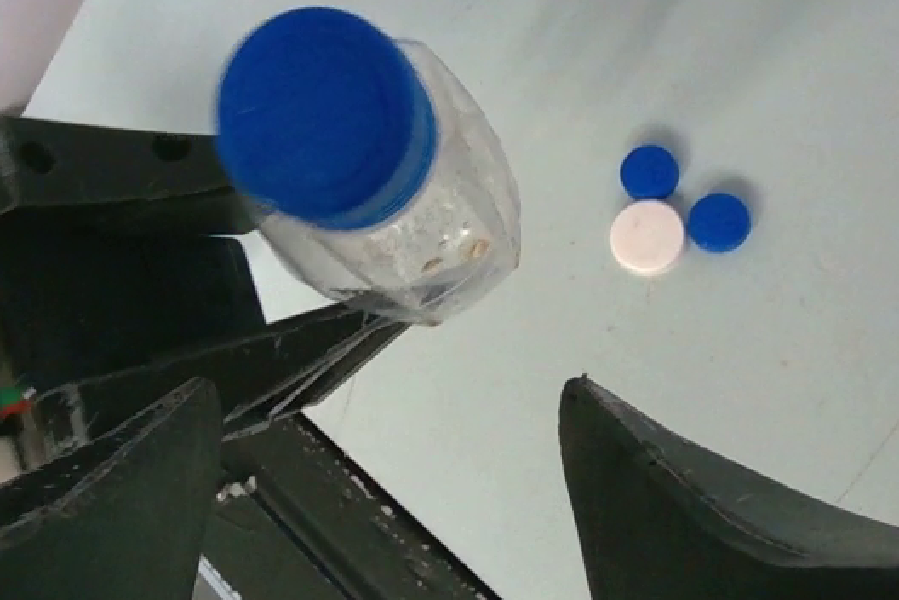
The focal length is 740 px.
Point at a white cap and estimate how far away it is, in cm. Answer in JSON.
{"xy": [647, 229], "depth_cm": 39.2}
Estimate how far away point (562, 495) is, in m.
0.404
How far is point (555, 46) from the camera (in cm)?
43.7
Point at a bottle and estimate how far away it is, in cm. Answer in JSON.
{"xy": [361, 155], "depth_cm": 9.7}
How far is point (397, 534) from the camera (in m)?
0.443
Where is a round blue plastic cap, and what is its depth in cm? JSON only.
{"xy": [717, 224], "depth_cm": 37.7}
